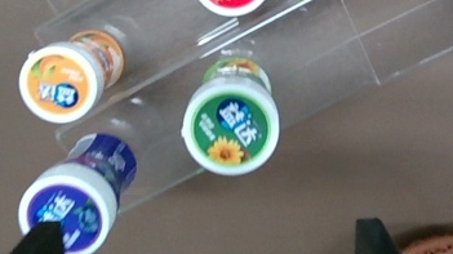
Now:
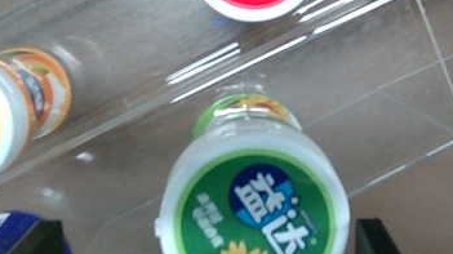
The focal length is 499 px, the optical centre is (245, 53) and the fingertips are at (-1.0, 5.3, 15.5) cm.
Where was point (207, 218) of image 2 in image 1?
[206, 126]
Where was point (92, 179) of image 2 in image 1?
[142, 113]
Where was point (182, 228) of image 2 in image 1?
[194, 132]
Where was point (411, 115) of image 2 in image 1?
[339, 67]
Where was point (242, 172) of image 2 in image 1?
[222, 102]
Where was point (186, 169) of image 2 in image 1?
[194, 103]
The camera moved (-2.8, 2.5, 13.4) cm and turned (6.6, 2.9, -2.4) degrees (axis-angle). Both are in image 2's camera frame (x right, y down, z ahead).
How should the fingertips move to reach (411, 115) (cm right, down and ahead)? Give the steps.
In image 1: (339, 67)
Lens distortion: small
Without the rotation = (339, 67) rotated by (-6.6, -2.9, 2.4) degrees = (312, 128)
Parallax in x = 312 - 411 = -99 px
Pixels from centre = 312 - 245 = 67 px
Depth = (focal length * move right - pixels from centre * move ahead) / parallax = (499 * (-2.8) - 67 * 13.4) / (-99) = (-1397.2 - 897.8) / (-99) = -2295 / (-99) = 23.2 cm
Right of the camera = (x - centre x) * depth / focal length = (411 - 245) * 23.2 / 499 = 7.7 cm
Down from the camera = (y - centre y) * depth / focal length = (115 - 53) * 23.2 / 499 = 2.9 cm
Offset = (right, down, depth) - fingertips = (7.7, 2.9, 23.2) - (-1.0, 5.3, 15.5) = (8.7, -2.4, 7.7) cm
Between the fingers? no
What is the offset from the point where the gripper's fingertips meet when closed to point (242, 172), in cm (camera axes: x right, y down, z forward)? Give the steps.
In image 1: (222, 102)
Lens distortion: small
Without the rotation = (222, 102) rotated by (-6.6, -2.9, 2.4) degrees = (193, 160)
Parallax in x = 193 - 242 = -49 px
Pixels from centre = 193 - 245 = -52 px
Depth = (focal length * move right - pixels from centre * move ahead) / parallax = (499 * (-2.8) - (-52) * 13.4) / (-49) = (-1397.2 - (-696.8)) / (-49) = -700.4 / (-49) = 14.3 cm
Right of the camera = (x - centre x) * depth / focal length = (242 - 245) * 14.3 / 499 = -0.1 cm
Down from the camera = (y - centre y) * depth / focal length = (172 - 53) * 14.3 / 499 = 3.4 cm
Offset = (right, down, depth) - fingertips = (-0.1, 3.4, 14.3) - (-1.0, 5.3, 15.5) = (0.9, -1.9, -1.2) cm
Between the fingers? no
